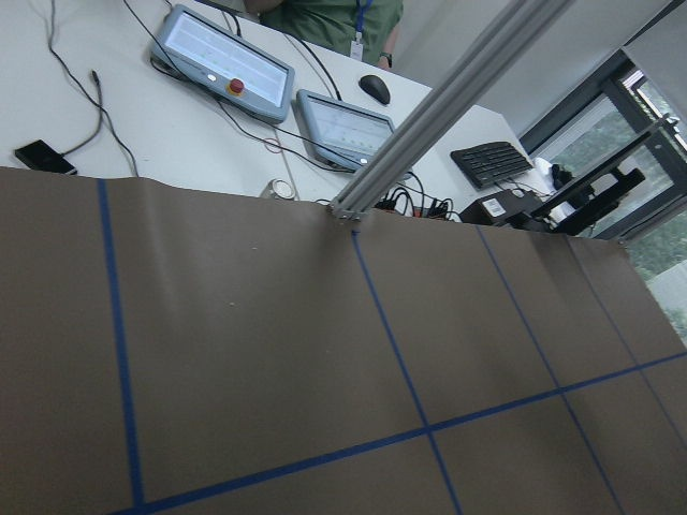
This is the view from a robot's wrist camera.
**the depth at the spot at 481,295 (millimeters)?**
990

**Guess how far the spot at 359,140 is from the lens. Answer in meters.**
1.200

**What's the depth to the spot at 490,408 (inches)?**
32.2

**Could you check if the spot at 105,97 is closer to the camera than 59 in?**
yes

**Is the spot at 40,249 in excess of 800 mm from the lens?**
no

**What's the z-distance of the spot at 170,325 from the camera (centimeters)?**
57.5

